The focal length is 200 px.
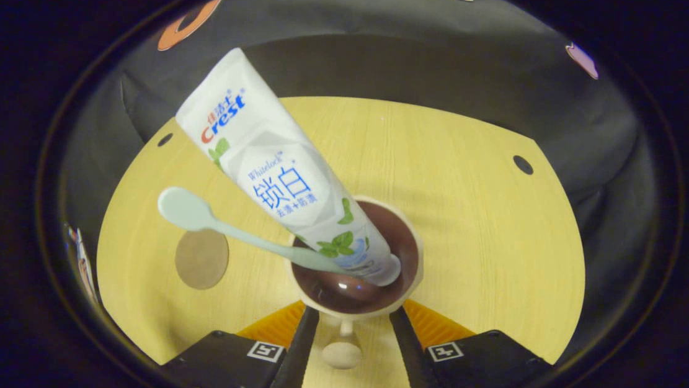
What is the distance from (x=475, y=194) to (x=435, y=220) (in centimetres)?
8.6

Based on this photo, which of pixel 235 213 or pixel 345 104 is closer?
pixel 235 213

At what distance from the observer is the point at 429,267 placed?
18.3cm

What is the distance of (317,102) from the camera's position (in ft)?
1.22

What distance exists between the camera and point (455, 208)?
22.3cm

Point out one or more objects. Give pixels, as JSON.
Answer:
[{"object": "cup", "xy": [356, 273]}]

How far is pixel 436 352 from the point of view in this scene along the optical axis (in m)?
0.05

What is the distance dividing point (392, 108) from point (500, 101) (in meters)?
0.26

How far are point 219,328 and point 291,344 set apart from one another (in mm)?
163

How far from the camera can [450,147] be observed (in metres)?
0.29

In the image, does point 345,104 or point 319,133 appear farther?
point 345,104

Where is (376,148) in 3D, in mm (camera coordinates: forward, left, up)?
(285, -47, 77)

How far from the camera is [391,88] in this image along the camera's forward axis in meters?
0.35

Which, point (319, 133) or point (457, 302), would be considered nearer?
point (457, 302)

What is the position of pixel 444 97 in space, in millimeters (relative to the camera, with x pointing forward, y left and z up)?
(337, -206, 238)

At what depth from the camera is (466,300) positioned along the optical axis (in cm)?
15.6

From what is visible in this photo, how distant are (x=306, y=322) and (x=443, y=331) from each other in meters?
0.08

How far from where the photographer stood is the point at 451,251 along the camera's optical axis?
19.1cm
